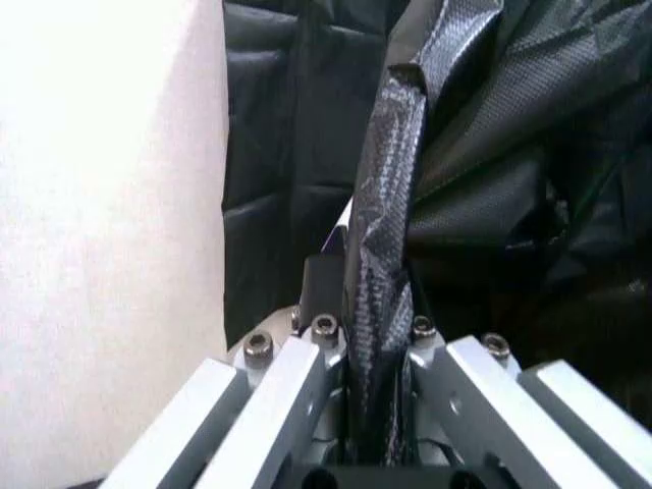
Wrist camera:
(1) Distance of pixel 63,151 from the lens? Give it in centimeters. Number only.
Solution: 27.9
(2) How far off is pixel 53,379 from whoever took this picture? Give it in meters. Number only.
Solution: 0.332
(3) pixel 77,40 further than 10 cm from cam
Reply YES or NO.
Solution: YES
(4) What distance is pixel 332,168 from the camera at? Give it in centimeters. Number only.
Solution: 32.7
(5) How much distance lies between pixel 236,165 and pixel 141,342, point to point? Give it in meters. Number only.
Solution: 0.195
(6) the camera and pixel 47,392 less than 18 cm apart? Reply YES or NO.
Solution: NO
